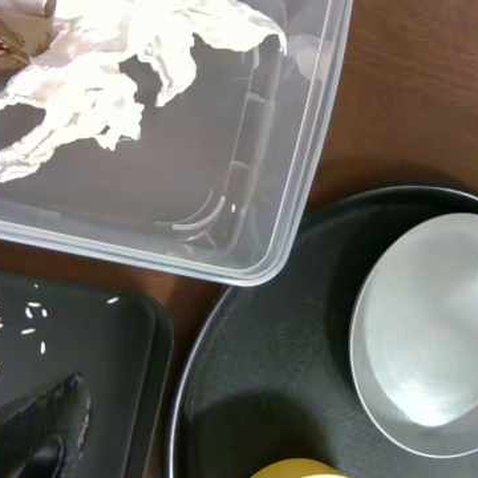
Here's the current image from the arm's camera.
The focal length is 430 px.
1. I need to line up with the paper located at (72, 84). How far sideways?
12.2 cm to the left
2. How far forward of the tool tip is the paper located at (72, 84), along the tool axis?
About 17.0 cm
